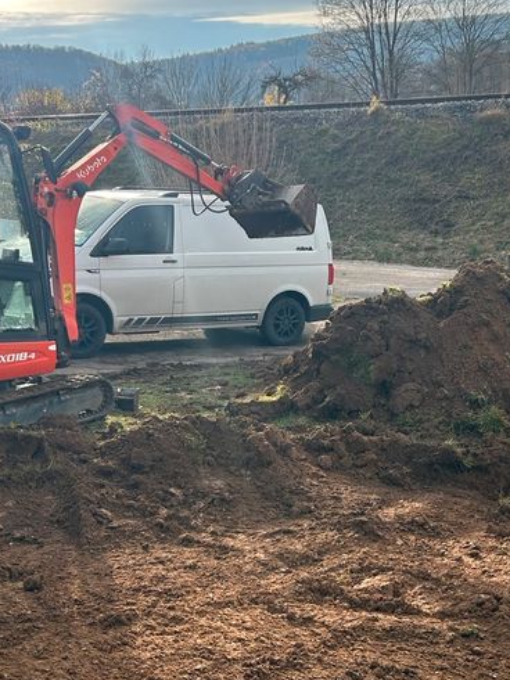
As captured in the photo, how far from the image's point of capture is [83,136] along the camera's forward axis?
973 cm

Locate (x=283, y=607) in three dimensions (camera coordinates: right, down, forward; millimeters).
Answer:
(155, 1459, 5438)

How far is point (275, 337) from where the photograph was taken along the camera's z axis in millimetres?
13656

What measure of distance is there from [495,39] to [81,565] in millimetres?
41200

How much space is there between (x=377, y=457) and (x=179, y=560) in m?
2.38

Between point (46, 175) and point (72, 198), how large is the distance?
12.7 inches

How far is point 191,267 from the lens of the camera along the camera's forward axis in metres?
12.8

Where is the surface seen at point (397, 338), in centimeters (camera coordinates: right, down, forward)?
(136, -1, 971)

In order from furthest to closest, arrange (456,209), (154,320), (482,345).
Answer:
(456,209) > (154,320) > (482,345)

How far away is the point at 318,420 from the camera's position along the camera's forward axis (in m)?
9.20

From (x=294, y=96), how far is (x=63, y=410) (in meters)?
32.8

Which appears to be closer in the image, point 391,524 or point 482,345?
point 391,524

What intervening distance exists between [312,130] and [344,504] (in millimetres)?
26747

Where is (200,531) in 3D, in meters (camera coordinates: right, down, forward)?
(-0.36, 1.26, 6.62)

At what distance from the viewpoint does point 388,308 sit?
10068 millimetres

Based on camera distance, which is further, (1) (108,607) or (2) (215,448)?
(2) (215,448)

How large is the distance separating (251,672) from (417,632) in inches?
38.2

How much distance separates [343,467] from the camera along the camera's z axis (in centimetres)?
788

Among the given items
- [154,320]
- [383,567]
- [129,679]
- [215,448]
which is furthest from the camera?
[154,320]

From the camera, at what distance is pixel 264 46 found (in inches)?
2647

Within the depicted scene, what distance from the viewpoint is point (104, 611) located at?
543cm

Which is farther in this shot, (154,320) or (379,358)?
(154,320)

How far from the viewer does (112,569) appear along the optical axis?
5998 mm
